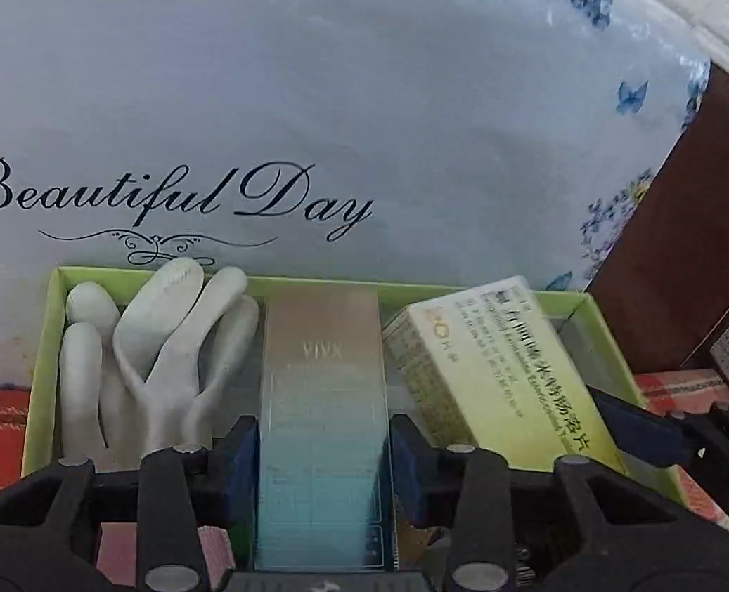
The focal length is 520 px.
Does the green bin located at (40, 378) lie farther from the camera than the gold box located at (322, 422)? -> Yes
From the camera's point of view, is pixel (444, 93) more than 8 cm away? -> Yes
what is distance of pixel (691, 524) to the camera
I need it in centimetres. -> 6.5
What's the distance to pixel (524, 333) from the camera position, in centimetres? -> 18.7
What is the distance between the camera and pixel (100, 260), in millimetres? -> 201
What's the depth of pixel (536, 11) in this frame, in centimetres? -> 16.6
